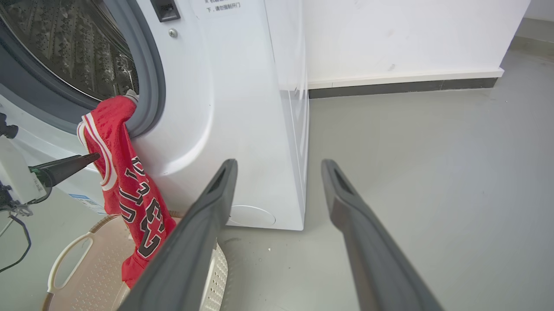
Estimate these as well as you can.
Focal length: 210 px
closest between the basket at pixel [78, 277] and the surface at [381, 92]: The basket at pixel [78, 277]
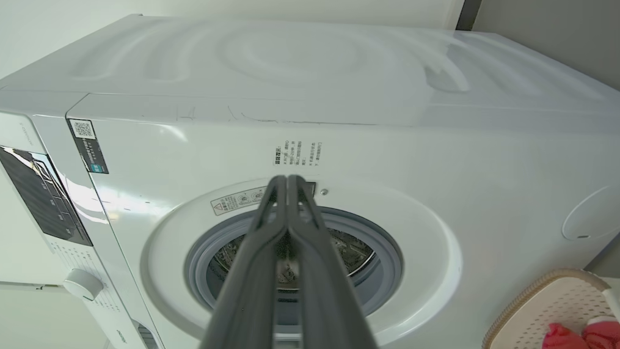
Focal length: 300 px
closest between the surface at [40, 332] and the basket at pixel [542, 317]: The basket at pixel [542, 317]
